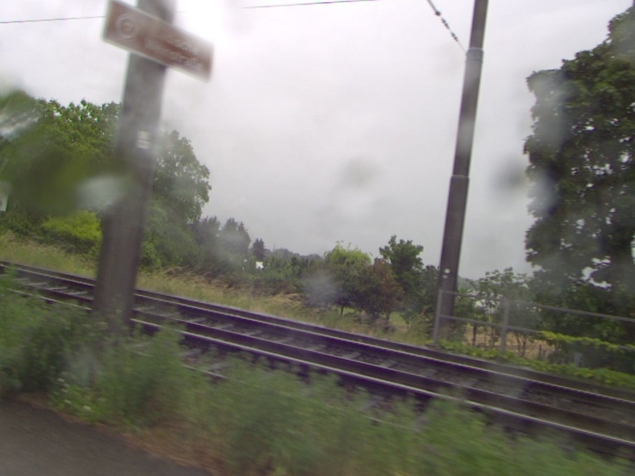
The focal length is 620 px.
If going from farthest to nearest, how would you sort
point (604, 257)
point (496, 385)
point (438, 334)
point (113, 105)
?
point (113, 105) > point (604, 257) > point (438, 334) > point (496, 385)

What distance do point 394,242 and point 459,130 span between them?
24350 mm

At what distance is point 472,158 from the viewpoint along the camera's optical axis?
13.2 meters

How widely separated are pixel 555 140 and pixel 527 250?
93.3 inches

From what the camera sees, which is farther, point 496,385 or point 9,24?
point 496,385

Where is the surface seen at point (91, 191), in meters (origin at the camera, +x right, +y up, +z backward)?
(-13.59, 2.71, -36.41)

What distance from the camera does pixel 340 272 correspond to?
3264 cm

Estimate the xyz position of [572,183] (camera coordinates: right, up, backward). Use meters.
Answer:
(5.01, 1.04, -12.41)

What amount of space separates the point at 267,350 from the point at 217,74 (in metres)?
5.47

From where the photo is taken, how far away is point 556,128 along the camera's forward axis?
500 inches

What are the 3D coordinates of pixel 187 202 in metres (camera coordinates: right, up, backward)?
(-13.94, 3.63, -64.96)

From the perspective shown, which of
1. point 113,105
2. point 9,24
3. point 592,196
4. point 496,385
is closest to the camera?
point 9,24

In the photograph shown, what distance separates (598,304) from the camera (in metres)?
12.9

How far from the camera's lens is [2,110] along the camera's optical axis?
3638 cm

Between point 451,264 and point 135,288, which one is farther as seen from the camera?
point 135,288

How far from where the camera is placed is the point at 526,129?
43.1 feet

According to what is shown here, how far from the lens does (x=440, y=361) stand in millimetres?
10007

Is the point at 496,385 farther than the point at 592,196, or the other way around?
the point at 592,196

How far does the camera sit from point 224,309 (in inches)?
517

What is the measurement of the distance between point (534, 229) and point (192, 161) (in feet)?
191

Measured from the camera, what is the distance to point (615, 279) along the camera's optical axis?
13040mm

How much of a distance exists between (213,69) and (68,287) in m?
10.2

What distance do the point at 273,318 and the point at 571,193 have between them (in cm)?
632
